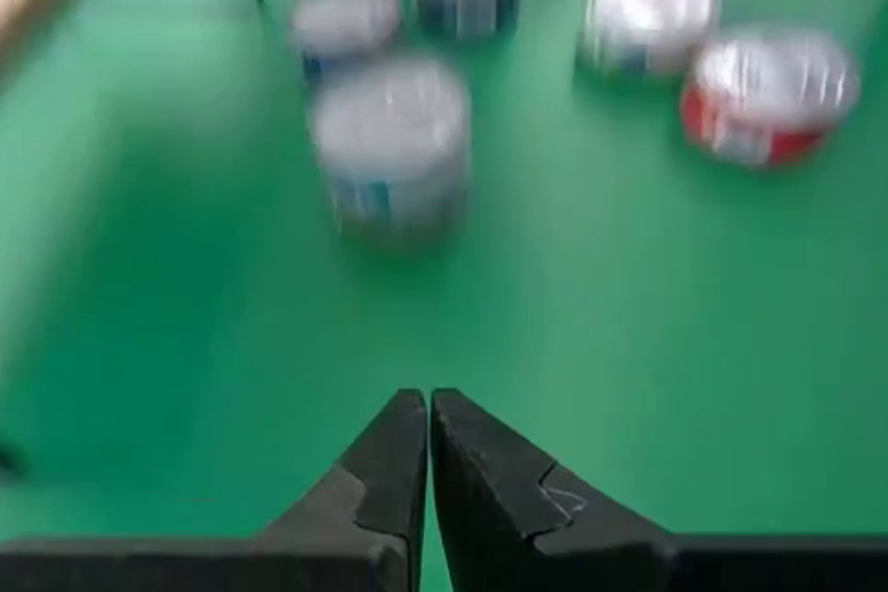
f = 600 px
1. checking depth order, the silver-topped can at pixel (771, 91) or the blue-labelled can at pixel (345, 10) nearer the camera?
silver-topped can
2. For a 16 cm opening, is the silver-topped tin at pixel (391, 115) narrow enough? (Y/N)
Y.
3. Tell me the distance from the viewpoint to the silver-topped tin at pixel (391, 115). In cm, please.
31.2
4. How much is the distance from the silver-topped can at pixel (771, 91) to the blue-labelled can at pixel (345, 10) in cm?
27.4
